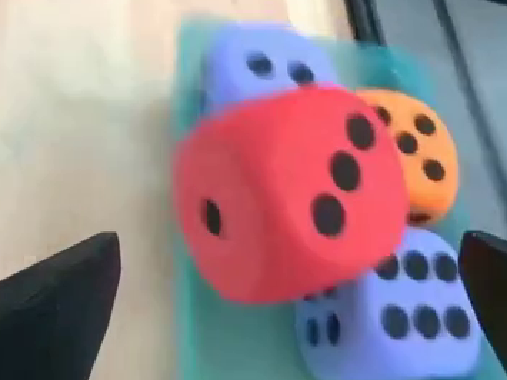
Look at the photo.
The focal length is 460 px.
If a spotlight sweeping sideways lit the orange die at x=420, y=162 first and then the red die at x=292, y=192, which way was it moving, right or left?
left
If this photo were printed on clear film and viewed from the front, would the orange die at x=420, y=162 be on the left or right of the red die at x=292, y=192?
right
